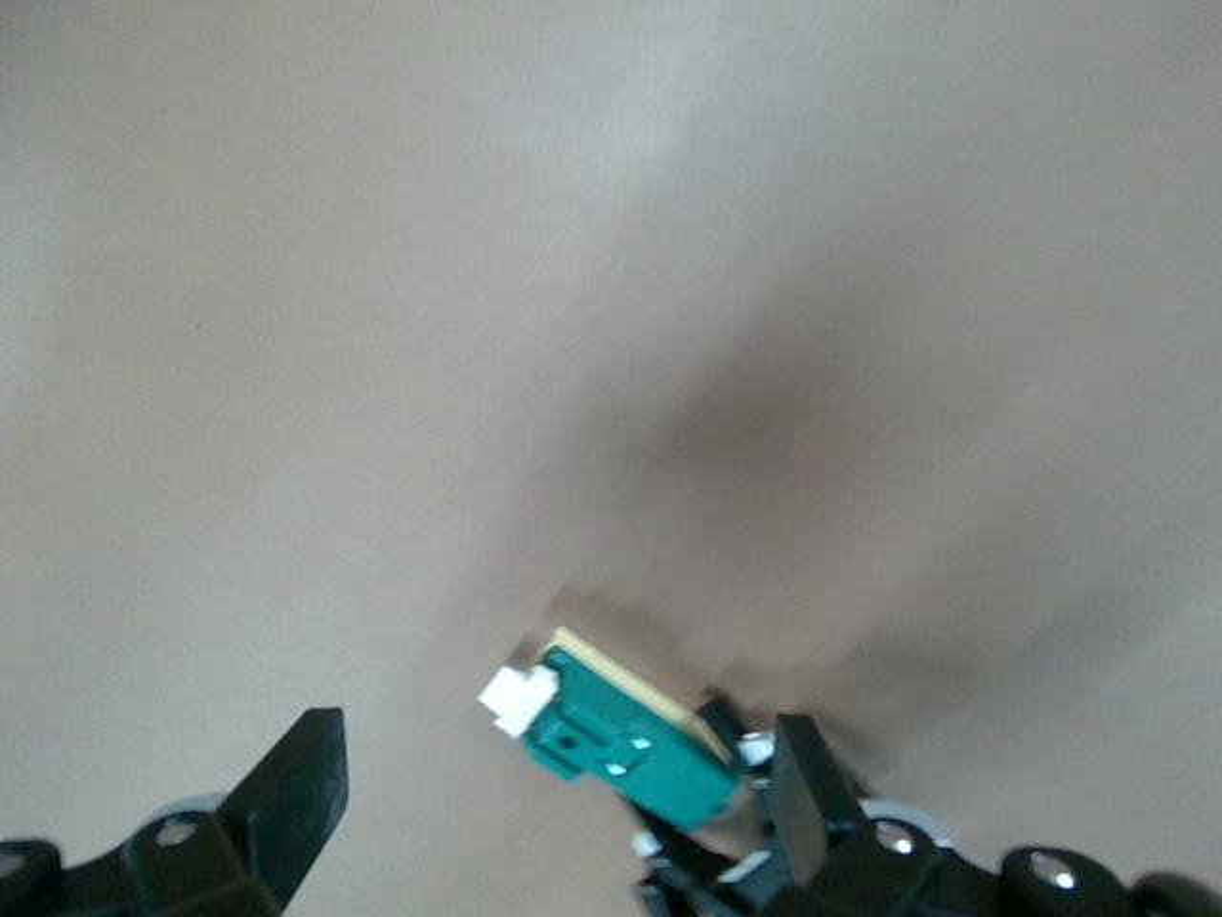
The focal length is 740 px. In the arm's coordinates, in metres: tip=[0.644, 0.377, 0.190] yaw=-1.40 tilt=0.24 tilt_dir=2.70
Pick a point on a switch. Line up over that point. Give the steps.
Switch: at (621, 744)
Going straight down, the gripper lands at: (645, 462)
Error right in the image ≈ -0.009 m
Error up in the image ≈ -0.133 m
Image right, in the arm's axes = (cos(yaw), sin(yaw)) = (cos(-1.40), sin(-1.40)) = (0.170, -0.985)
Image up, in the arm's axes = (-sin(yaw), cos(yaw)) = (0.985, 0.170)
Move = error right · image right + error up · image up = -0.009 · (0.170, -0.985) + (-0.133) · (0.985, 0.170) = (-0.133, -0.014) m
Target = tip + move = (0.644, 0.377) + (-0.133, -0.014) = (0.511, 0.363) m
Length of the move = √((-0.133)² + (-0.014)²) = 0.134 m
Lined up to begin with (within 0.02 m)? 0.134 ≥ 0.02, so no
